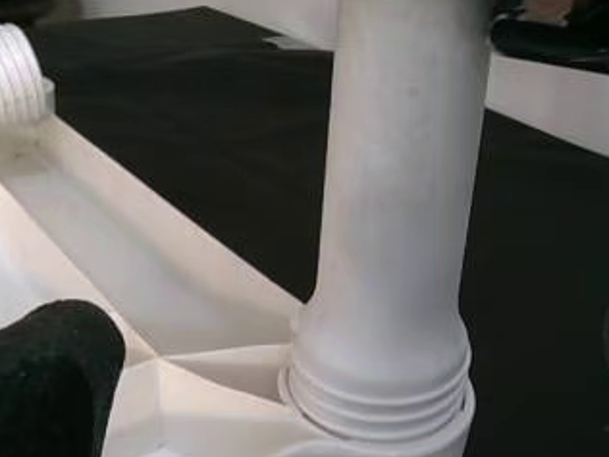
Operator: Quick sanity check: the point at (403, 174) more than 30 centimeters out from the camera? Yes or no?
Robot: No
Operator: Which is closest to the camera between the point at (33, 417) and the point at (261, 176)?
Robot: point at (33, 417)
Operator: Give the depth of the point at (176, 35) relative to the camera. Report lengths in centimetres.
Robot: 77.3
